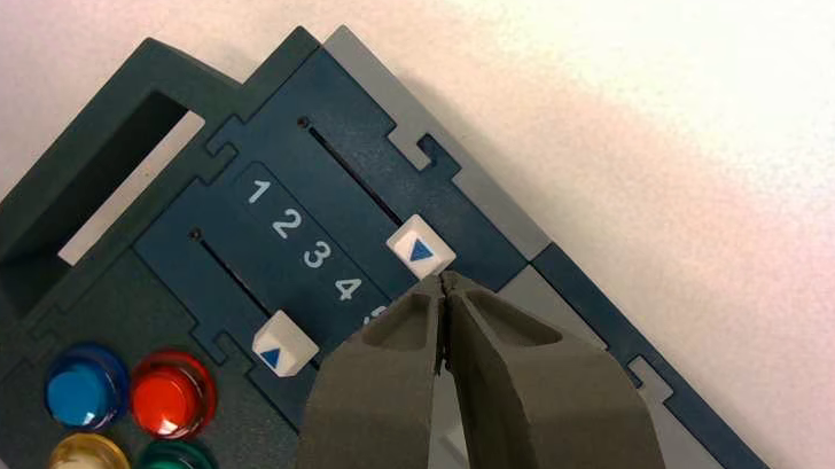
**Question:** Any idea how wide the twin white knob at pixel (280, 345) is, in centimetres? Round it.
**Answer:** 2 cm

**Question:** How far should the jaws open to grab the round coloured push button at pixel (166, 398)?
A. 3 cm
B. 1 cm
C. 5 cm
**Answer:** A. 3 cm

**Question:** What's the camera depth reading for the top slider at pixel (422, 247)?
A. 31 cm
B. 61 cm
C. 15 cm
D. 123 cm
**Answer:** C. 15 cm

